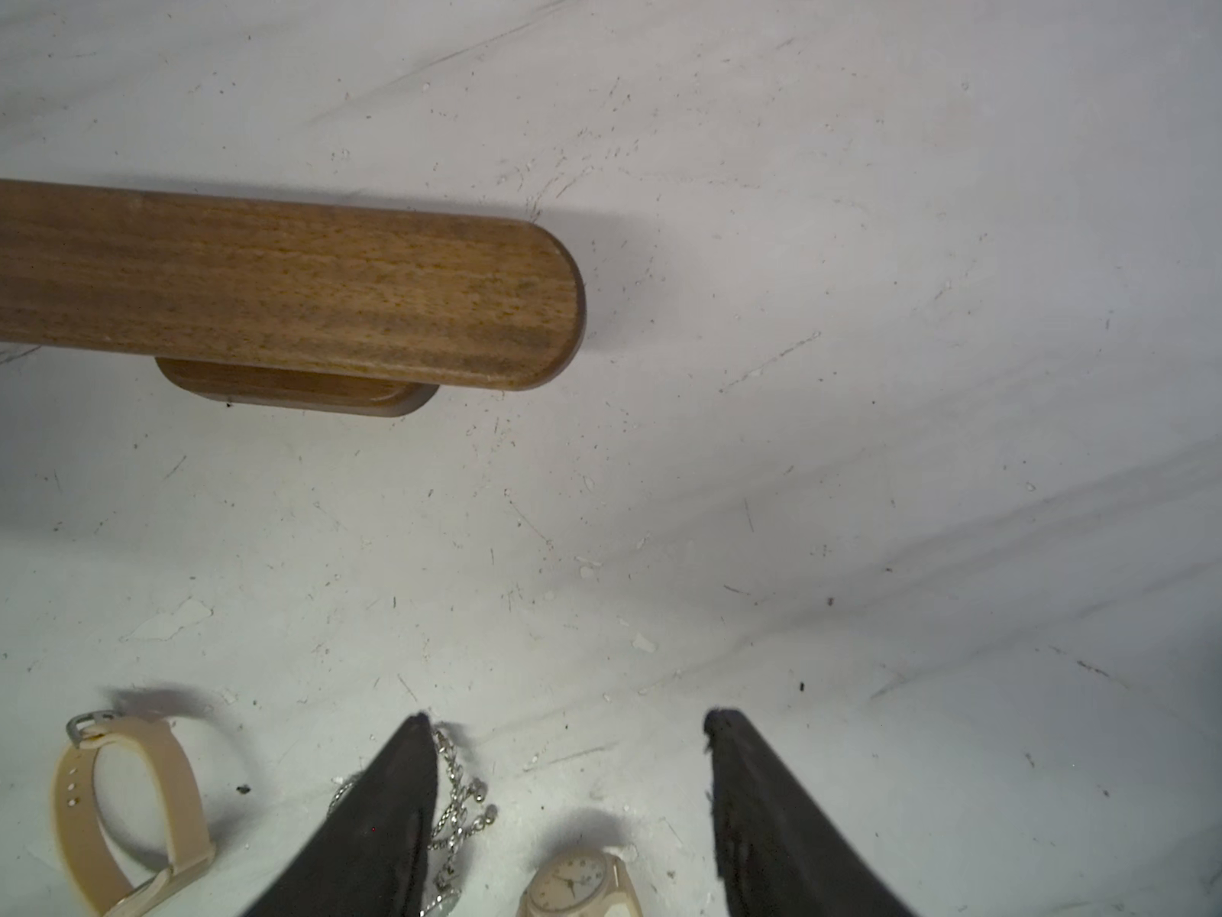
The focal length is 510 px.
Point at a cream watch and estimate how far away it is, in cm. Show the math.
Position in the image: (580, 881)
Edges: (529, 882), (632, 882)
Span in pixels = 632 − 529 = 103 px
True span ≈ 3.8 cm
Depth = focal length × true span / span in pixels = 510 × 3.8 / 103 = 18.8 cm
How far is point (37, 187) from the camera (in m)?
0.165
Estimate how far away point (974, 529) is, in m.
0.221
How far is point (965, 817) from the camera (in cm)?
20.1
